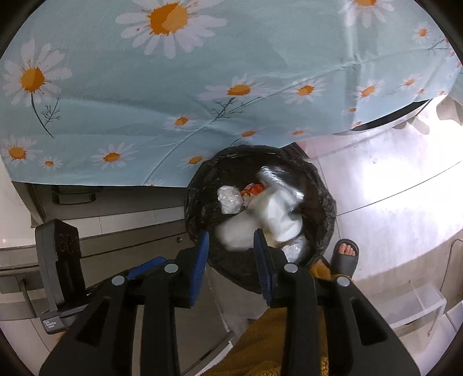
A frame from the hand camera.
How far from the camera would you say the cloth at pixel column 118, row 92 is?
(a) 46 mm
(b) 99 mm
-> b
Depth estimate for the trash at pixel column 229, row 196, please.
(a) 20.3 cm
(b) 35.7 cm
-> b
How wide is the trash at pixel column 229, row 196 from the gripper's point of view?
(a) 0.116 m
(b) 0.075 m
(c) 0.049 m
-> c
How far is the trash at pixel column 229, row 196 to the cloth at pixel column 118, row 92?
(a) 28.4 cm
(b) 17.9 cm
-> a
